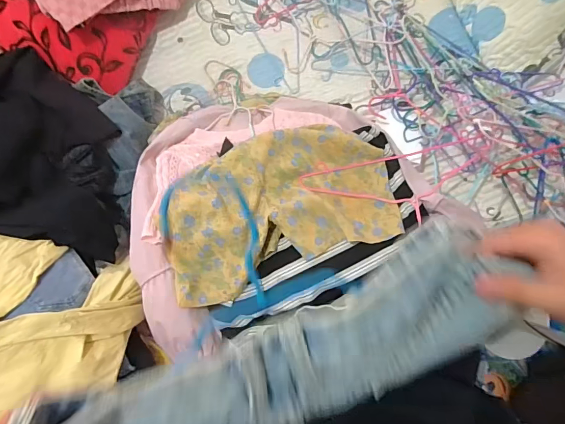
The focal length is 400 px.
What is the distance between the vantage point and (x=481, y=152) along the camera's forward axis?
88.8 cm

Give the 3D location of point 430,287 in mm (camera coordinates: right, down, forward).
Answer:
(95, 49, 255)

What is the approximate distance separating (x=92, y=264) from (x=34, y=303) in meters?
0.136

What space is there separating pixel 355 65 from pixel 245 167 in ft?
1.367

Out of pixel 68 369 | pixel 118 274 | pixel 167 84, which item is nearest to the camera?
pixel 68 369

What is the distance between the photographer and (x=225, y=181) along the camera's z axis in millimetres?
788

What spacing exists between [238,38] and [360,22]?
30.3cm

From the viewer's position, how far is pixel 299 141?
0.827 metres

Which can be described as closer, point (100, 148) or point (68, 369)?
point (68, 369)

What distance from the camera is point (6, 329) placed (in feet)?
2.046

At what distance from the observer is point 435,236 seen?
250mm

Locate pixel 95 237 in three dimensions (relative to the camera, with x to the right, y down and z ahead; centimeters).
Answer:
(-37.6, 5.2, 79.1)

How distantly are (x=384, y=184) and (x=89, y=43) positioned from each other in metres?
0.714

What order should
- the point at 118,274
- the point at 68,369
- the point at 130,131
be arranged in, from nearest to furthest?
the point at 68,369
the point at 118,274
the point at 130,131

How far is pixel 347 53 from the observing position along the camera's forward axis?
980 millimetres

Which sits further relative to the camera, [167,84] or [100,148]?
[167,84]

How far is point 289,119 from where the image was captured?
2.986 ft

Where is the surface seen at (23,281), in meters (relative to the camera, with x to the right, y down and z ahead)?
(-0.431, 0.116, 0.652)

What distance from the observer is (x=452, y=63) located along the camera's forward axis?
0.968m

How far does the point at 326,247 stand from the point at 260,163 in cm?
21.4

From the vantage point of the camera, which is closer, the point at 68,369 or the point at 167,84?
the point at 68,369

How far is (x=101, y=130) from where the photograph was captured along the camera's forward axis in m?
0.826

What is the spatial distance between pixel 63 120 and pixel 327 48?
61.5 centimetres
